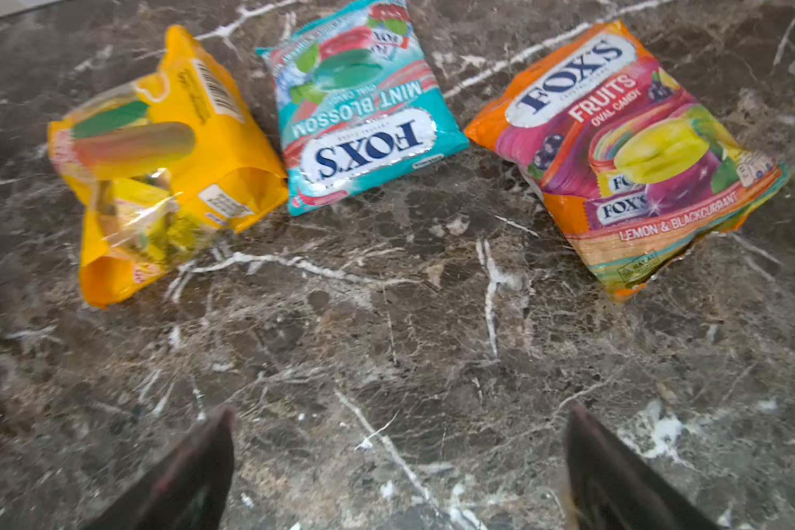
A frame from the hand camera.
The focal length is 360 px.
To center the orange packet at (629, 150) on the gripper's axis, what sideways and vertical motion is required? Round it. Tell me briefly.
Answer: The offset is 14 centimeters to the right and 3 centimeters up.
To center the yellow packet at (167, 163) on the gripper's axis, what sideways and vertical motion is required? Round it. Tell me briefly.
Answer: The offset is 15 centimeters to the left and 2 centimeters up.
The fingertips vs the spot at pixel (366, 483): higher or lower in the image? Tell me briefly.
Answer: In the image, the fingertips appear higher than the spot at pixel (366, 483).
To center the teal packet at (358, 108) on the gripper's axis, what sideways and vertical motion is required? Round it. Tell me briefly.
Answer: The offset is 3 centimeters to the left and 5 centimeters up.
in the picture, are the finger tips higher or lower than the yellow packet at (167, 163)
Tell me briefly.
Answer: The finger tips are lower in the picture.
